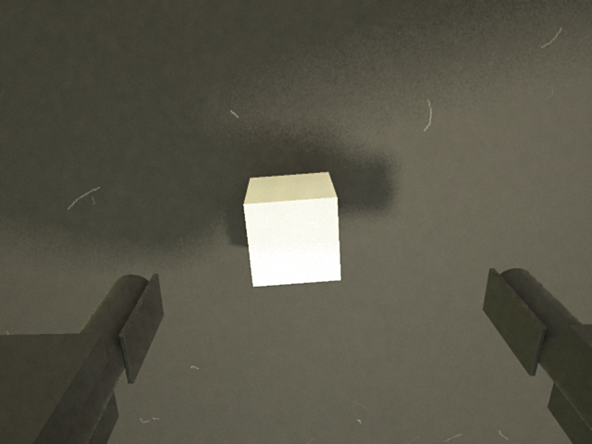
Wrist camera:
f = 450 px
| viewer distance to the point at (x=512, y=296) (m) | 0.12 |
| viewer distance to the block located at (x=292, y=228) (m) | 0.18 |
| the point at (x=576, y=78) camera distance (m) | 0.19 |
